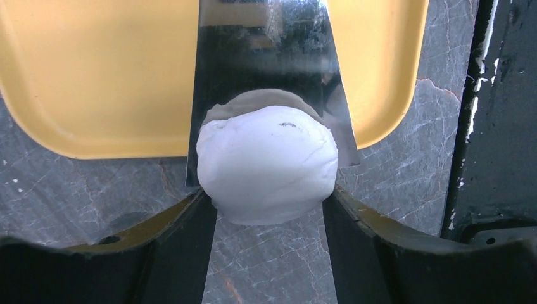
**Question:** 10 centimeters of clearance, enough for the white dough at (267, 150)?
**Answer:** Yes.

